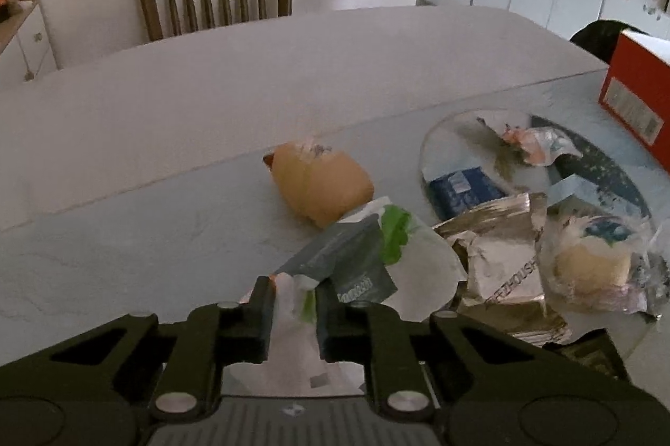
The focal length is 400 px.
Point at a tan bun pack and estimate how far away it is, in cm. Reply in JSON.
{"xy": [323, 183], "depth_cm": 23.9}
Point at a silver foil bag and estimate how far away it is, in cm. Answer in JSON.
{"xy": [502, 257], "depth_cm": 19.0}
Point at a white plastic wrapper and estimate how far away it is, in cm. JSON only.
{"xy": [413, 268], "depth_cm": 16.1}
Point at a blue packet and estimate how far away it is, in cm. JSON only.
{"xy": [465, 186], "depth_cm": 27.2}
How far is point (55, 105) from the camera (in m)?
0.404
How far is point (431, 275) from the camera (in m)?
0.160
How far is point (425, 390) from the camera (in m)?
0.062
